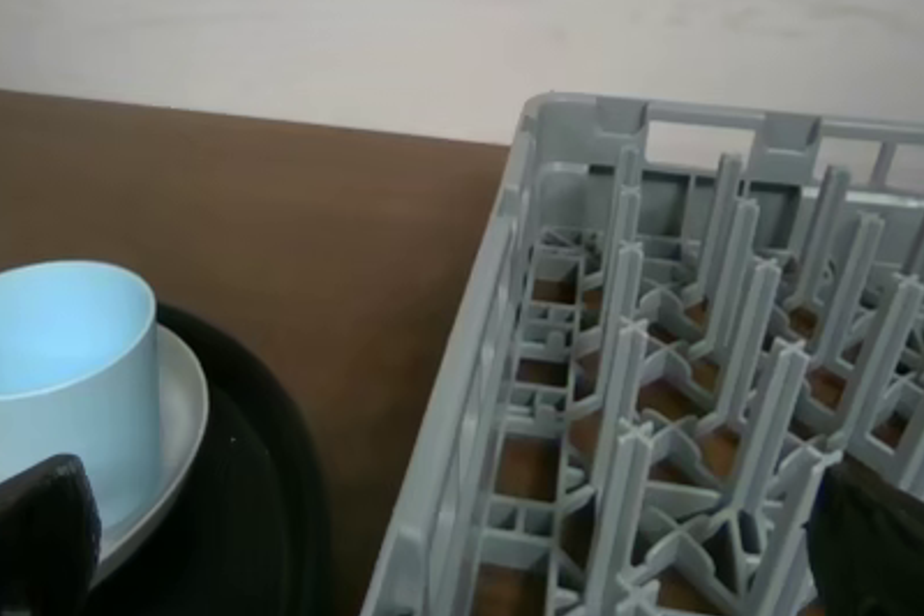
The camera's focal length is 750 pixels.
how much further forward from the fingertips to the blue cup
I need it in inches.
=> about 7 inches
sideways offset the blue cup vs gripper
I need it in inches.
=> 6 inches to the left
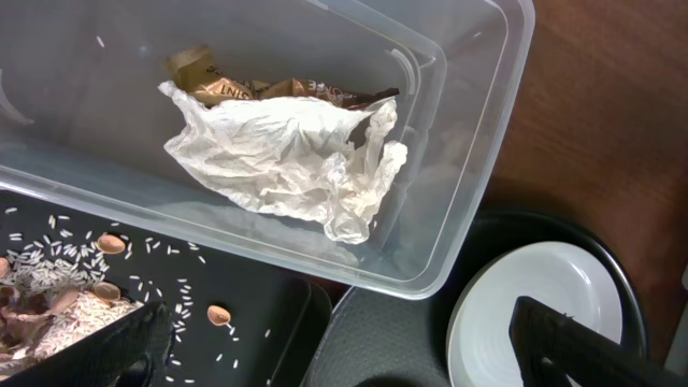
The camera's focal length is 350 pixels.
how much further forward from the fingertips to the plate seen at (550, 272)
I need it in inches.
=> about 8 inches
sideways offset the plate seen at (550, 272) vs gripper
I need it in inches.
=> 8 inches to the right
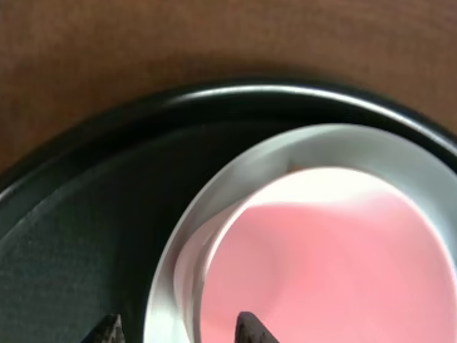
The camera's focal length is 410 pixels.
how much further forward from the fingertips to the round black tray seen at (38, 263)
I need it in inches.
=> about 3 inches
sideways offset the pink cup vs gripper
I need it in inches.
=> 2 inches to the right
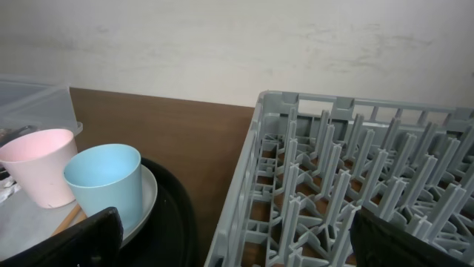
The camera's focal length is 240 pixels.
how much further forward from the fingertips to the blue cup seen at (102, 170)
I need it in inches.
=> about 7 inches
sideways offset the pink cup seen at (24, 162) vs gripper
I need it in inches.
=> 9 inches to the left
